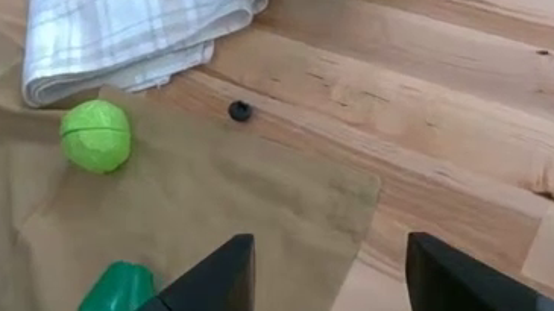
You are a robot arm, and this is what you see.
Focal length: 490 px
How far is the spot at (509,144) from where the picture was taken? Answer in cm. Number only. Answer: 29.1
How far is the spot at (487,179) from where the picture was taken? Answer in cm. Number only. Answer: 28.9
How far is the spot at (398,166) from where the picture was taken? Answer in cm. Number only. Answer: 30.8
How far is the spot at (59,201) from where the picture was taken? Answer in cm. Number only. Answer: 37.9
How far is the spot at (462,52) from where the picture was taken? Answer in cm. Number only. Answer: 31.8
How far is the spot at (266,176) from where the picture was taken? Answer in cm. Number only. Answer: 33.3
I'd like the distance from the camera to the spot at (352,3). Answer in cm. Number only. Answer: 35.5
